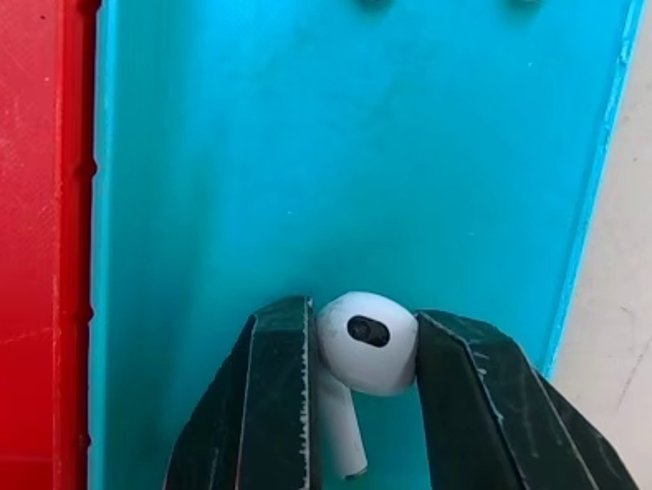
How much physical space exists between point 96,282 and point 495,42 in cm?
6.8

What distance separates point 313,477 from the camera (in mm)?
61

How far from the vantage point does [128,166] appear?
78 mm

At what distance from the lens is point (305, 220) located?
10.3cm

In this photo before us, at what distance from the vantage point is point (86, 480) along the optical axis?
0.081 meters

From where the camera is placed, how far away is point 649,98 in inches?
4.22

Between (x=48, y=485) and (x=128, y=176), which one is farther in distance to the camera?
(x=48, y=485)

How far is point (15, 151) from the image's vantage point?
0.312 feet

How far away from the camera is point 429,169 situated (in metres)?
0.103

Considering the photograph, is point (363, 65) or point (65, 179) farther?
point (363, 65)

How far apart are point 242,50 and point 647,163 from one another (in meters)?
0.069

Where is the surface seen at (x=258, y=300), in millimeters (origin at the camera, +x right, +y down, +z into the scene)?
(-11, 9, 105)

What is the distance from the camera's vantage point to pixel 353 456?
0.334 feet

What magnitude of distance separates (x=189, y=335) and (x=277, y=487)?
1.95 inches

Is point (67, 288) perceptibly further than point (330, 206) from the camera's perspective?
No

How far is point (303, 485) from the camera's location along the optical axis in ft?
0.194

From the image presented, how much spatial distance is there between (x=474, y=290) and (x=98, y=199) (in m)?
0.064

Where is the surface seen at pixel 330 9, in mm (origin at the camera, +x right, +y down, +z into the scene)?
(1, -34, 97)

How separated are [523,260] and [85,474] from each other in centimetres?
7.4

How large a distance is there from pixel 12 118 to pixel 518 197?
3.05 inches

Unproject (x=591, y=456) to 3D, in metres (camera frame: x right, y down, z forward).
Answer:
(0.027, 0.022, 0.066)
